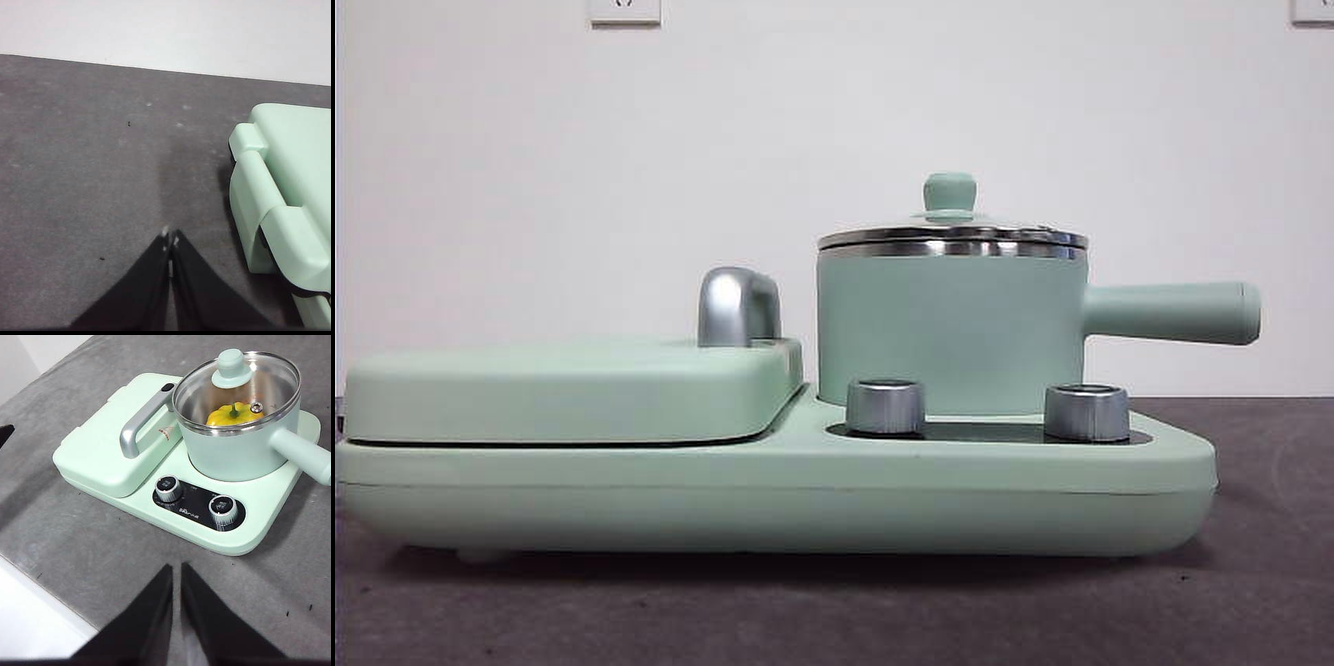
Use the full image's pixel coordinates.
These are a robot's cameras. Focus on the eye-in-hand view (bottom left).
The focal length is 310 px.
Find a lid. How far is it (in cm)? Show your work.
Pixel: (242, 378)
Edge pixels: (175, 408), (299, 373)
Span in pixels = √((299 − 175)² + (408 − 373)²) = 129 px
Real span ≈ 15.2 cm
Distance = focal length × real span ÷ span in pixels = 310 × 15.2 ÷ 129 = 36.5 cm
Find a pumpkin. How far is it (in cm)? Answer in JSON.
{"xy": [233, 415], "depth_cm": 39.8}
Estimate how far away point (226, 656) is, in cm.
6.6
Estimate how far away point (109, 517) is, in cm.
49.9
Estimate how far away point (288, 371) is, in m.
0.378
